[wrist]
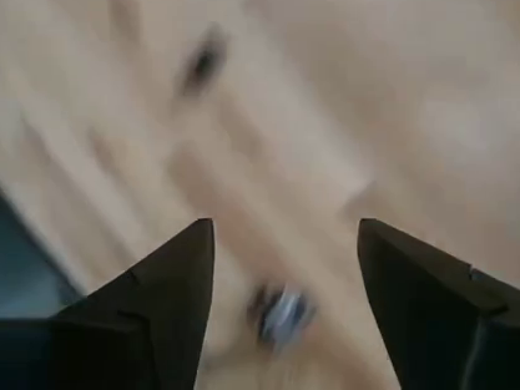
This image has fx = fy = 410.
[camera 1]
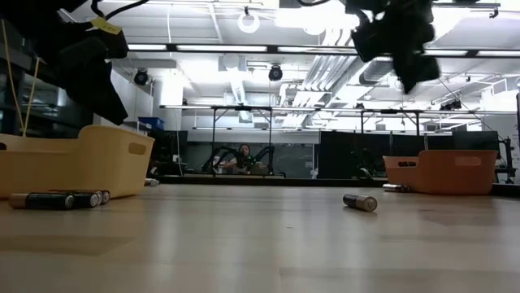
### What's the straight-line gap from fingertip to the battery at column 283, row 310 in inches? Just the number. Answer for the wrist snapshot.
9.1

